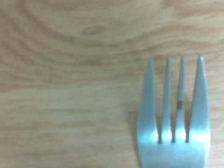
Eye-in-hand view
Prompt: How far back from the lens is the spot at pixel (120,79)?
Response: 0.146 meters

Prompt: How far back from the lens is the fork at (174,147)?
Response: 0.142 meters

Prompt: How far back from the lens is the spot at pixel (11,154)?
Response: 0.145 meters

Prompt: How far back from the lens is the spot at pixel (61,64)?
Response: 0.146 meters

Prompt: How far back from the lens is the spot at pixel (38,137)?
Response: 0.146 meters

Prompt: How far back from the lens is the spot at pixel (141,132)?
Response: 0.142 meters

